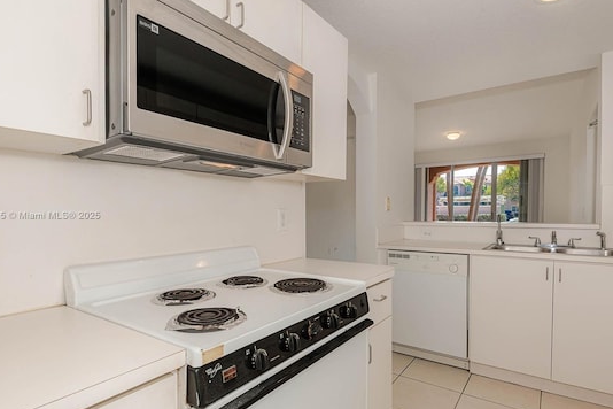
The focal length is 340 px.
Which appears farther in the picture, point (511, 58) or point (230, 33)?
point (511, 58)

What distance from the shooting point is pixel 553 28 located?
2044mm

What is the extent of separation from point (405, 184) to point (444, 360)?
5.10 ft

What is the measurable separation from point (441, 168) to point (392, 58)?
12.3 ft

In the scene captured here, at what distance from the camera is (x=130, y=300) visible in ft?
3.77

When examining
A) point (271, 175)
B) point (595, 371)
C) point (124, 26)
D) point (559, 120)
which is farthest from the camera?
point (559, 120)

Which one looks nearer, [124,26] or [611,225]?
[124,26]

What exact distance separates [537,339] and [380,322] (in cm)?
138

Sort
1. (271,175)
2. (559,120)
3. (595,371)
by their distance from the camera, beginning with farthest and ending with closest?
(559,120) → (595,371) → (271,175)

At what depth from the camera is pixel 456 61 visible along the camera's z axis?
252cm

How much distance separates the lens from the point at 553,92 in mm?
3449

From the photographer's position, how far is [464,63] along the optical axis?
2551 millimetres

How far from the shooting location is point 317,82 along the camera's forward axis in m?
1.66

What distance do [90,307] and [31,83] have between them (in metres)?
0.63

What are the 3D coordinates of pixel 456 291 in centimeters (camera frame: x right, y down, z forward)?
(109, 63, 243)

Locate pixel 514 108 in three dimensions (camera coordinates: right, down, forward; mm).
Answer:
(2453, -1123, 3970)

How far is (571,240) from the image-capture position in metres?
2.47

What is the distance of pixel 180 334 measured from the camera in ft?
2.70

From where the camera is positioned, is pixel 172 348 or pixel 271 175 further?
pixel 271 175

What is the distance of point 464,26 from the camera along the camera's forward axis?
2057 mm

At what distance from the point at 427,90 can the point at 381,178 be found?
992 mm

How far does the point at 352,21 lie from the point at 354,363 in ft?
6.07

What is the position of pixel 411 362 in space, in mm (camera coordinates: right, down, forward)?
(823, 1234, 2605)
